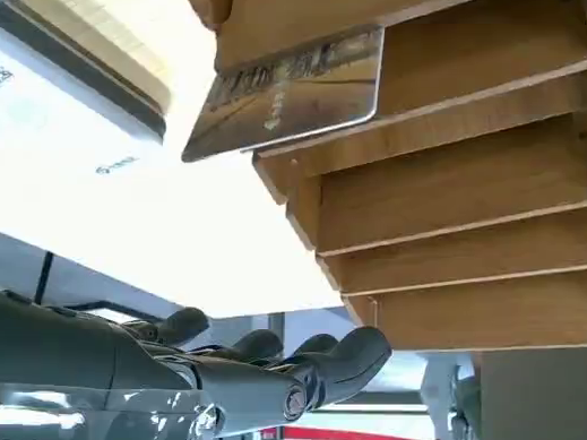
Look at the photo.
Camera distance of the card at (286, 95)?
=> approx. 12.7 cm
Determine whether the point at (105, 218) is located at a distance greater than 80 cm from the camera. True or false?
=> false
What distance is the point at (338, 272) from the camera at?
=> approx. 20.7 cm
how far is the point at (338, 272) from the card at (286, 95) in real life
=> approx. 9.9 cm
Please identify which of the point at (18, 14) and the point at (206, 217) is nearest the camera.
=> the point at (18, 14)
